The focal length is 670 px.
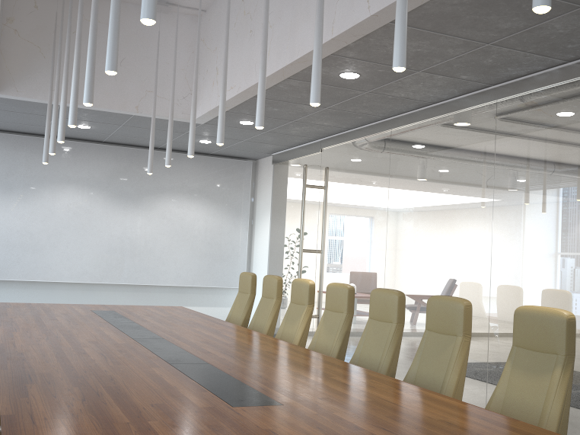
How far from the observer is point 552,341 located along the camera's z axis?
153 inches

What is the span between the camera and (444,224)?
7.68m

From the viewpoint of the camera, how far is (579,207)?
19.5 feet

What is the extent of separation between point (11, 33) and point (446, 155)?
5714 millimetres

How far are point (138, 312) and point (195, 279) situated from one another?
16.3 ft

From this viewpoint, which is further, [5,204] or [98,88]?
[5,204]

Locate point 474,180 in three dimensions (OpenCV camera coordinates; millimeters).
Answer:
(1976, -399, 7252)

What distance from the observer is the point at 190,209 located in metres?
12.6

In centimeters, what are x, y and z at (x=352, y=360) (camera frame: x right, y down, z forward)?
(52, 118, 556)

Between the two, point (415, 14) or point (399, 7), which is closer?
point (399, 7)

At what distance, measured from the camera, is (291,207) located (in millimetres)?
11569

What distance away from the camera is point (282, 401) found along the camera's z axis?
133 inches

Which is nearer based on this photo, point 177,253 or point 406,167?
point 406,167

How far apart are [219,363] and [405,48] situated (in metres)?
2.32

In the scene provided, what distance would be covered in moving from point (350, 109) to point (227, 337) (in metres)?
3.78

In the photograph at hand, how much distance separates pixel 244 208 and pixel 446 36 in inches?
311

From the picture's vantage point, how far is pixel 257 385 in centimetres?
377

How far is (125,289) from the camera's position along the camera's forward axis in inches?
484

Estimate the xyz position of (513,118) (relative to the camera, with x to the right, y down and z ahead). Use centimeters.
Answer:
(223, -99, 678)

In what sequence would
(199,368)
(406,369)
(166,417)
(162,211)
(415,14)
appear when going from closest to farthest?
1. (166,417)
2. (199,368)
3. (415,14)
4. (406,369)
5. (162,211)

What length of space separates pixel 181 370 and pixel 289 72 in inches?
147

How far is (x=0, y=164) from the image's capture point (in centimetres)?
1131

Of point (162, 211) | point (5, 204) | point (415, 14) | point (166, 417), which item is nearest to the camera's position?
point (166, 417)
